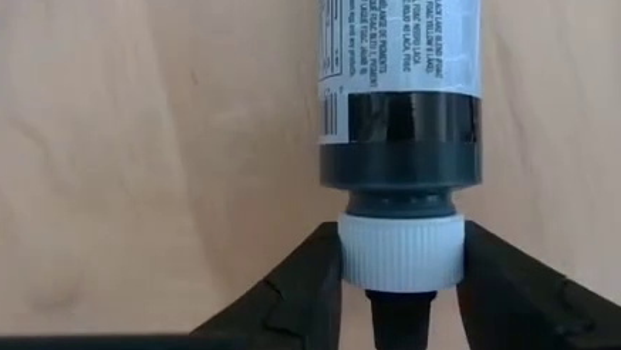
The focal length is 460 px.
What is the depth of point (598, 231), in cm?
13.7
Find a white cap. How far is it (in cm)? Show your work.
Position in the image: (402, 253)
Opposite edges: (400, 292), (401, 219)
Size in pixels = √((401 - 400)² + (292 - 219)²) = 73 px
Real size ≈ 1.4 cm
Depth = focal length × real size / size in pixels = 460 × 1.4 / 73 = 8.8 cm
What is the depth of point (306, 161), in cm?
13.0
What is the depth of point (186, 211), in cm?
12.7
